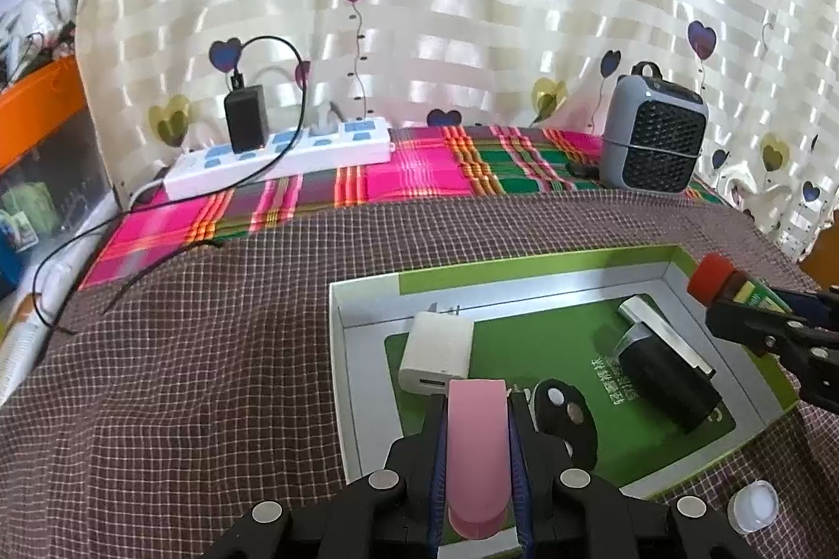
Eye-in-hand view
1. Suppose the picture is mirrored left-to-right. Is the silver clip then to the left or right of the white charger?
left
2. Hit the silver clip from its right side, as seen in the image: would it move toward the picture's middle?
yes
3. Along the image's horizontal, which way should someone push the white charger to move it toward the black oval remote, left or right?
right
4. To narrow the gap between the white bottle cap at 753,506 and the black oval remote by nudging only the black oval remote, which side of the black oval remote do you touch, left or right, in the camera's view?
left
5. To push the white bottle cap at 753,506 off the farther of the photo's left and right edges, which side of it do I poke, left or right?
right
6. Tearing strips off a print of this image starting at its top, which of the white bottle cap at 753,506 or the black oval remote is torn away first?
the black oval remote
